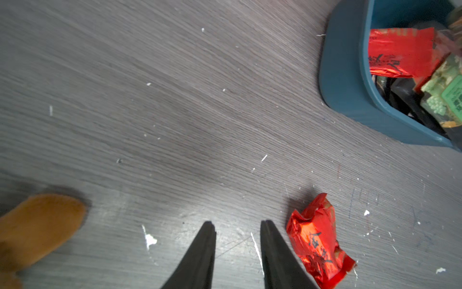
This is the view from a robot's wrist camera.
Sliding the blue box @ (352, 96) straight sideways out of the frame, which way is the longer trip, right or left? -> Left.
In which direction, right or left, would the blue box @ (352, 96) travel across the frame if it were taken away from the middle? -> Right.
